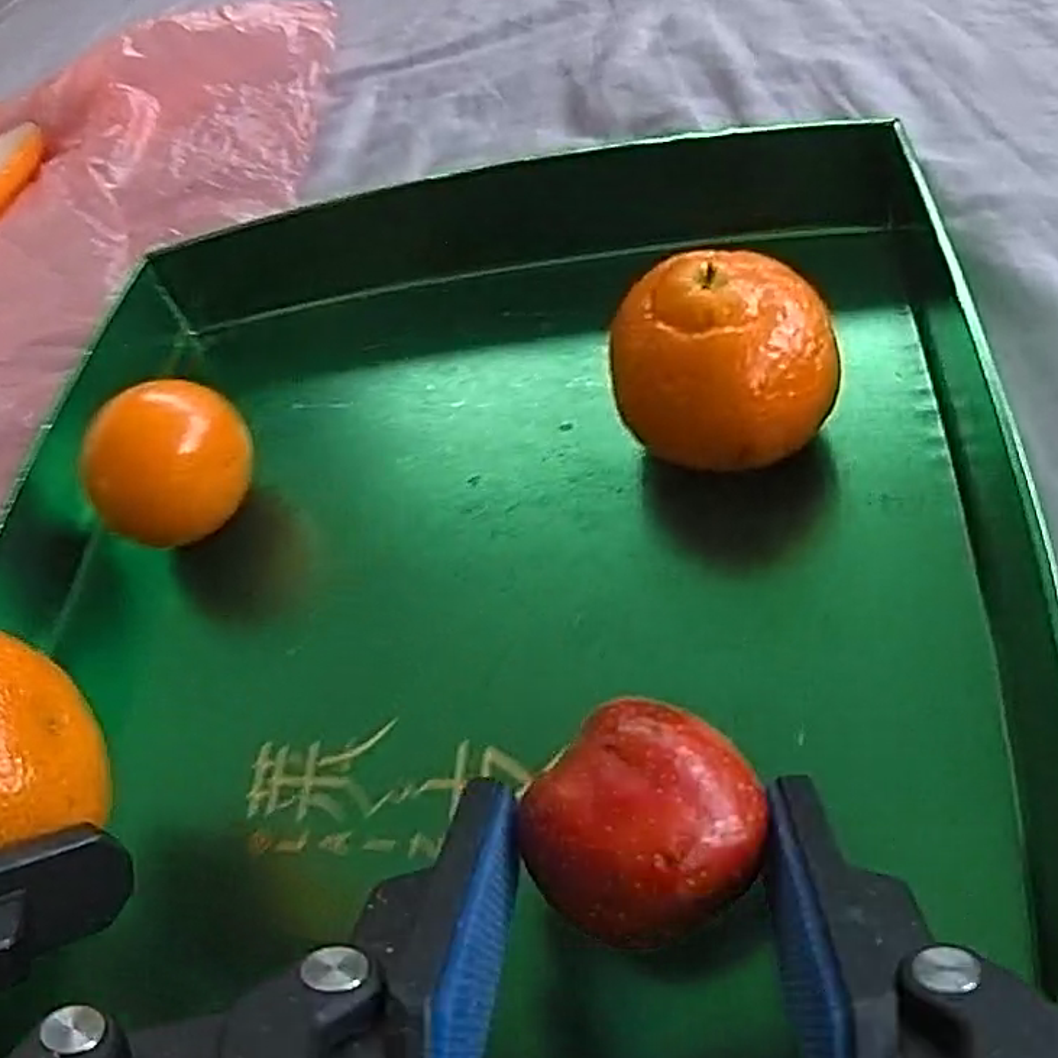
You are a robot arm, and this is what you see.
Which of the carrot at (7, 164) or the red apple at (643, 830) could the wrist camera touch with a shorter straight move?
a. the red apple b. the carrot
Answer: a.
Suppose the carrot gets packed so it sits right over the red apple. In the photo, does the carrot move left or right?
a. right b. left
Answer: a.
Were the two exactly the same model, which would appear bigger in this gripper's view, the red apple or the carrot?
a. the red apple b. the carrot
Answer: a.
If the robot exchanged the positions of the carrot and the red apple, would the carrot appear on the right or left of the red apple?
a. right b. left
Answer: a.
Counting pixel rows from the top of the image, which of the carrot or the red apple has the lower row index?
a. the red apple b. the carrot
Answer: b.
